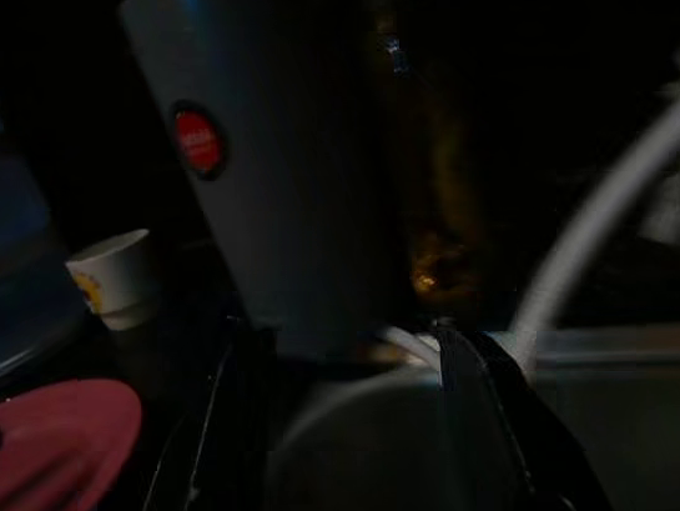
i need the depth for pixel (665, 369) ~29.3 centimetres
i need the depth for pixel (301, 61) ~29.4 centimetres
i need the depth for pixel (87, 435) ~31.9 centimetres
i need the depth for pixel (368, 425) ~32.2 centimetres
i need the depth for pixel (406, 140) ~33.3 centimetres
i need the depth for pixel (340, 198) ~32.2 centimetres
